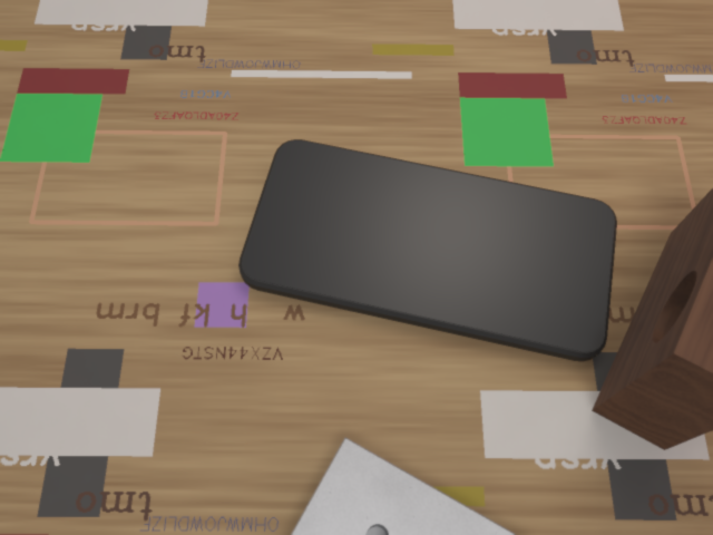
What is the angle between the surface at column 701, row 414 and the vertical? About 0°
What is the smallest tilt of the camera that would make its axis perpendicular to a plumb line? About 66°
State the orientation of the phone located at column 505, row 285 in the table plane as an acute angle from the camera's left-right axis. About 13°
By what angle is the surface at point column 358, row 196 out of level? About 0°
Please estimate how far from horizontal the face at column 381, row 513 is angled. About 0°
